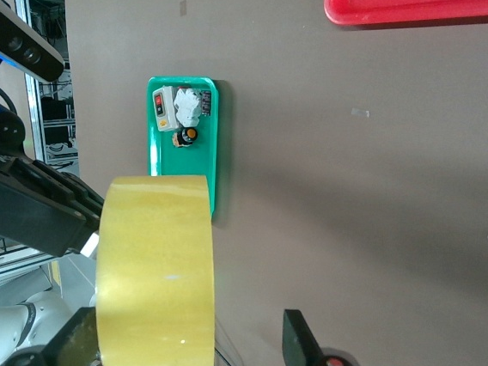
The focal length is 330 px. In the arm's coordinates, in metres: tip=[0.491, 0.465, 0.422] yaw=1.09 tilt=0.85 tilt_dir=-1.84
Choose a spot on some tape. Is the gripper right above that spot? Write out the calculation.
Tape: pixel (155, 259)
Spot straight below the gripper: (193, 318)
Offset right in the picture: about -0.005 m
Offset up in the picture: about 0.036 m
Picture right, in the arm's axes = (cos(yaw), sin(yaw)) = (cos(1.09), sin(1.09)) = (0.462, 0.887)
Picture up, in the arm's axes = (-sin(yaw), cos(yaw)) = (-0.887, 0.462)
Move = offset right * picture right + offset up * picture up = -0.005 * (0.462, 0.887) + 0.036 * (-0.887, 0.462) = (-0.034, 0.012) m
Target = tip + move = (0.491, 0.465) + (-0.034, 0.012) = (0.457, 0.477) m
Distance to move = sqrt((-0.034)^2 + 0.012^2) = 0.036 m
Lined up (within 0.02 m)? 0.036 >= 0.02, so no
